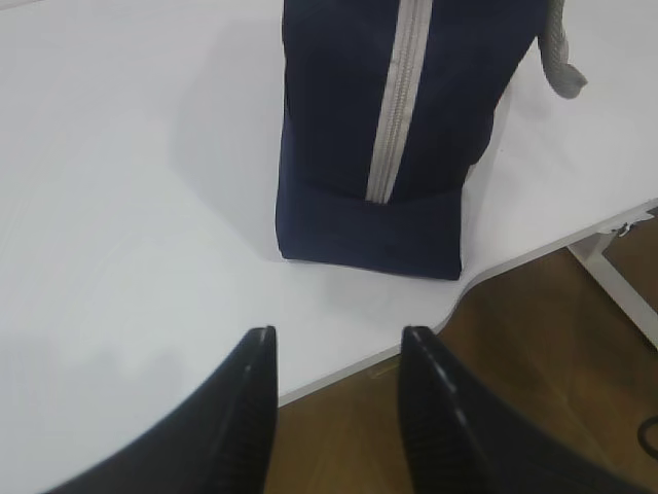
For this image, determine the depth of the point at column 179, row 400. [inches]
Approximately 13.1 in.

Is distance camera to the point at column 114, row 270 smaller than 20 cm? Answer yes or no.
No.

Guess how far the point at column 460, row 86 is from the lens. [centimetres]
Approximately 24.8 cm.

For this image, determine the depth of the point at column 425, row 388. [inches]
Approximately 3.7 in.

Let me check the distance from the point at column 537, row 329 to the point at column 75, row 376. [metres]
Approximately 1.068 m.

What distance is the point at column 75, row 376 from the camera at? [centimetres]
Approximately 34.4 cm.

